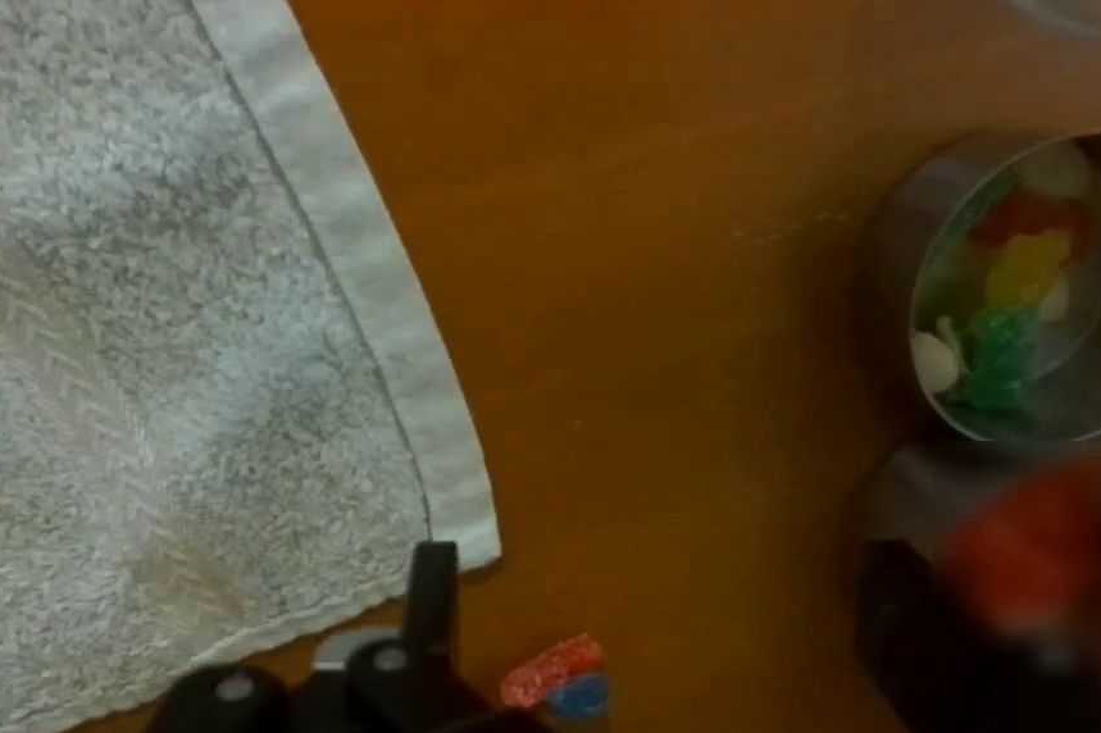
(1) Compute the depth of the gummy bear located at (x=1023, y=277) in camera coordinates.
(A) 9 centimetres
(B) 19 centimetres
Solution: B
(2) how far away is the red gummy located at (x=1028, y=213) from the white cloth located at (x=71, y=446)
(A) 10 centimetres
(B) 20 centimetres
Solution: B
